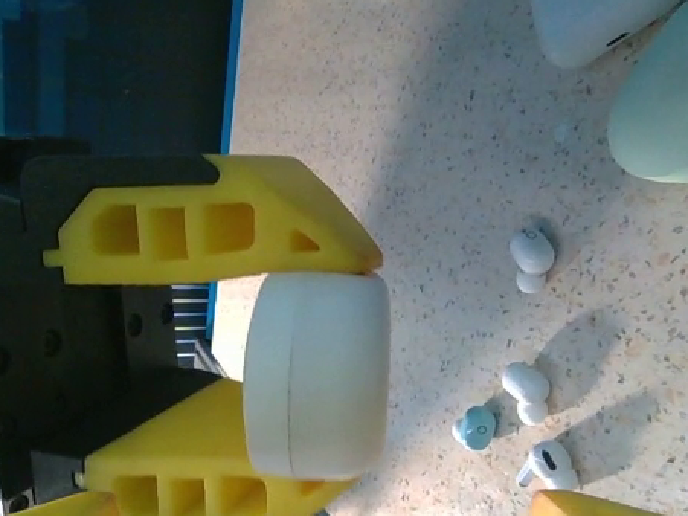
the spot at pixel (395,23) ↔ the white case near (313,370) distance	31.8 cm
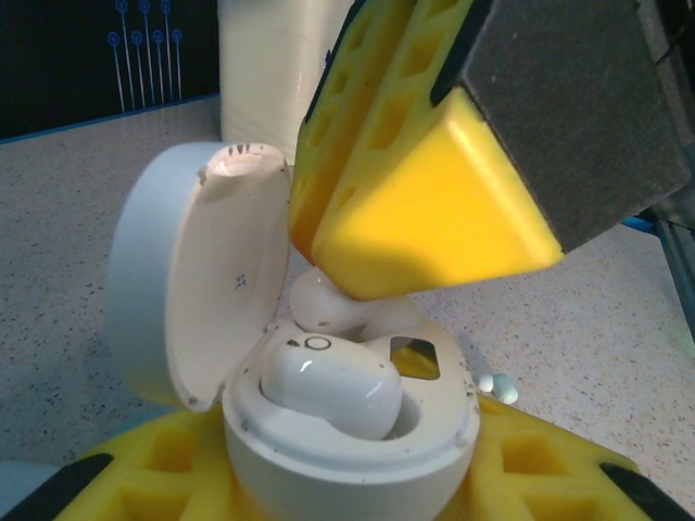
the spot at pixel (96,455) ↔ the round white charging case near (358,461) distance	4.0 cm
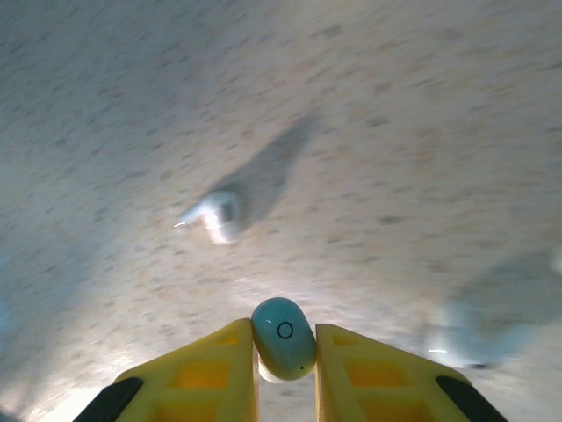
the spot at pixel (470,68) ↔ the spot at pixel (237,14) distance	9.3 cm
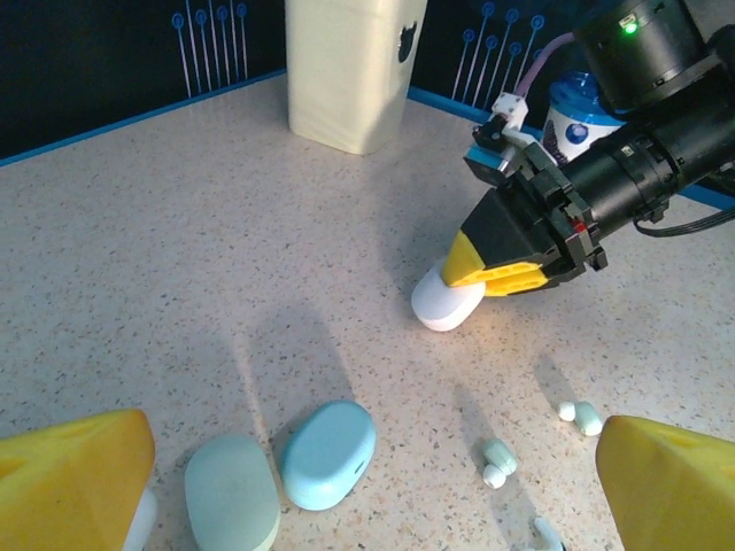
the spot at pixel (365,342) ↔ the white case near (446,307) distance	6.3 cm
